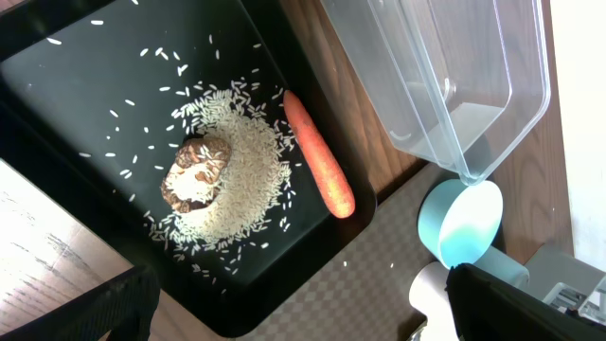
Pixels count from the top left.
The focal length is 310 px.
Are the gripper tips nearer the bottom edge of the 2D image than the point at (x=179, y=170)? Yes.
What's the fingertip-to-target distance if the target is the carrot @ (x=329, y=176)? Distance is 19.5 centimeters.
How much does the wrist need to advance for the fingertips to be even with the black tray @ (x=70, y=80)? Something like 13.2 centimeters.
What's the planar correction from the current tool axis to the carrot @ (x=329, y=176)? In the gripper's own frame, pointing the fingers straight at the carrot @ (x=329, y=176) calls for a shift of 2.2 centimeters to the right and 5.9 centimeters down.
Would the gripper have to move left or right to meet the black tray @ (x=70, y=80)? Should be left.
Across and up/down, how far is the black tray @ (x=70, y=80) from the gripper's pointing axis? Go 15.2 centimeters to the left and 3.8 centimeters up.
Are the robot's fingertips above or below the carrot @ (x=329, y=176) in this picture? In the picture, the robot's fingertips are below the carrot @ (x=329, y=176).
